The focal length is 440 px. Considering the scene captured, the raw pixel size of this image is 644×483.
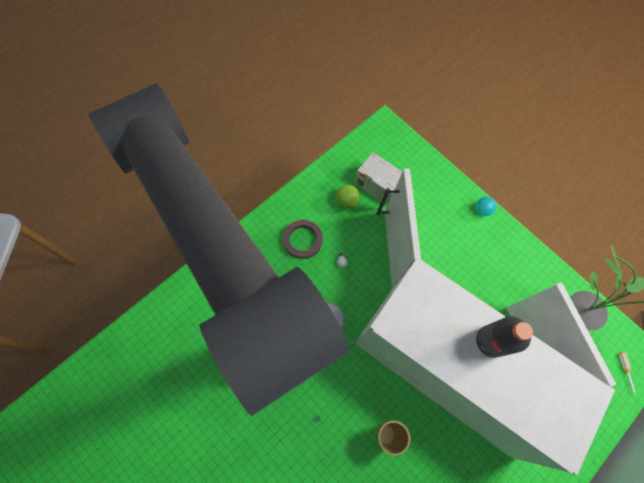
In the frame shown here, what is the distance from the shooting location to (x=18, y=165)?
2.09 m

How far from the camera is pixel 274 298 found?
399mm

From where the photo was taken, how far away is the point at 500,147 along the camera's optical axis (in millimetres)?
2264

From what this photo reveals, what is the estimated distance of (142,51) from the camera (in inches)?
92.71

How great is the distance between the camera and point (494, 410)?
87.3 cm

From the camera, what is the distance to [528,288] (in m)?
1.23

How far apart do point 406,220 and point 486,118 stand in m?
1.56

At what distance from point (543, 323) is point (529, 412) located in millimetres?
259

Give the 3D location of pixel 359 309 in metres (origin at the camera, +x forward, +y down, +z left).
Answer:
(1.183, 0.181, -0.101)

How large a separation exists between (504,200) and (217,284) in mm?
2003

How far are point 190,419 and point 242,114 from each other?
5.254ft

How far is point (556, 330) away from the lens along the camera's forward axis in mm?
1016

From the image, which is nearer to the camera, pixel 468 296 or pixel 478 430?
pixel 468 296

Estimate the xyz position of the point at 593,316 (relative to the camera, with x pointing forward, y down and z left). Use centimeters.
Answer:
(111.3, 18.8, -68.1)

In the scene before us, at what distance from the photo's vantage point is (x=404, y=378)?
112.2cm

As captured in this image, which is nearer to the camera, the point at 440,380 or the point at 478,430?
the point at 440,380

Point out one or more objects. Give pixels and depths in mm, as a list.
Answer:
- bottle (504, 337): 813 mm
- cup (392, 437): 1075 mm
- box (377, 177): 1232 mm
- ball (486, 206): 1249 mm

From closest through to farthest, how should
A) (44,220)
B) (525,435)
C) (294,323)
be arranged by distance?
(294,323)
(525,435)
(44,220)
